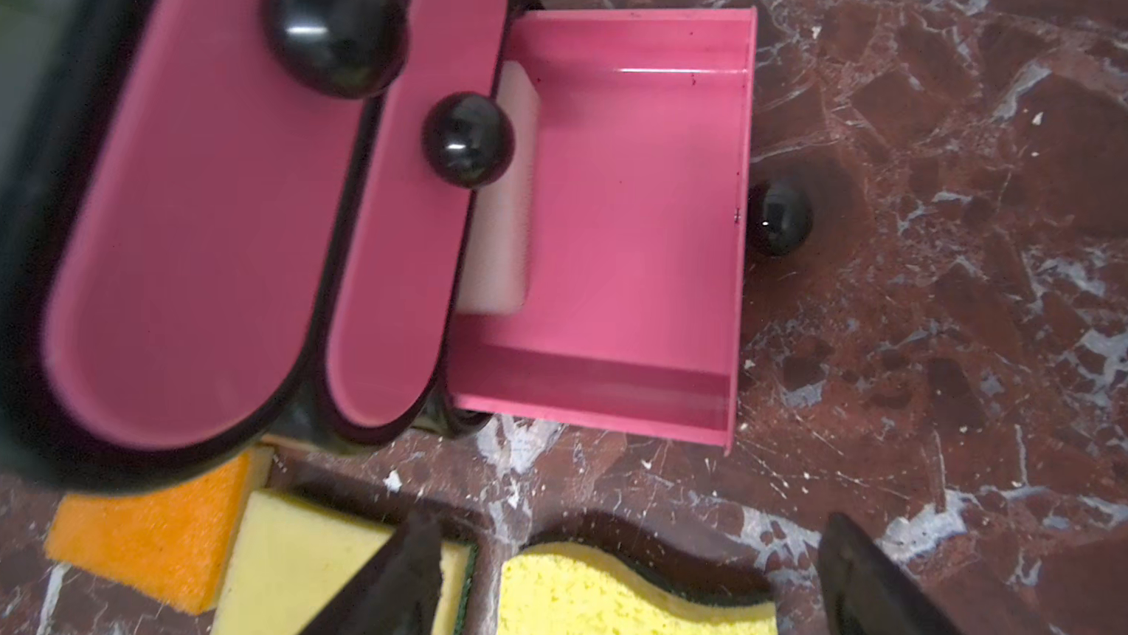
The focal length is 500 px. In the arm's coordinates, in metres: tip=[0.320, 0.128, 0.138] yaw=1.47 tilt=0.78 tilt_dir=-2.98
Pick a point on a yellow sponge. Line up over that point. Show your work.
Yellow sponge: at (592, 628)
Spot straight below the gripper: (702, 462)
Gap right in the image: about -0.041 m
Gap up in the image: about -0.054 m
Image right, in the arm's axes = (cos(yaw), sin(yaw)) = (cos(1.47), sin(1.47)) = (0.101, 0.995)
Image up, in the arm's axes = (-sin(yaw), cos(yaw)) = (-0.995, 0.101)
Move = gap right * image right + gap up * image up = -0.041 * (0.101, 0.995) + (-0.054) * (-0.995, 0.101) = (0.050, -0.046) m
Goal = tip + move = (0.320, 0.128) + (0.050, -0.046) = (0.370, 0.082) m
Length of the move = sqrt(0.050^2 + (-0.046)^2) = 0.068 m
Lined up before moving (within 0.02 m)? 0.068 >= 0.02, so no
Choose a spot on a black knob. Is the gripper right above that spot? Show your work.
Black knob: at (332, 7)
Spot straight below the gripper: (702, 462)
Gap right in the image: about -0.058 m
Gap up in the image: about 0.100 m
Image right, in the arm's axes = (cos(yaw), sin(yaw)) = (cos(1.47), sin(1.47)) = (0.101, 0.995)
Image up, in the arm's axes = (-sin(yaw), cos(yaw)) = (-0.995, 0.101)
Move = gap right * image right + gap up * image up = -0.058 * (0.101, 0.995) + 0.100 * (-0.995, 0.101) = (-0.105, -0.048) m
Goal = tip + move = (0.320, 0.128) + (-0.105, -0.048) = (0.215, 0.080) m
Length of the move = sqrt((-0.105)^2 + (-0.048)^2) = 0.115 m
Lined up (within 0.02 m)? 0.115 >= 0.02, so no
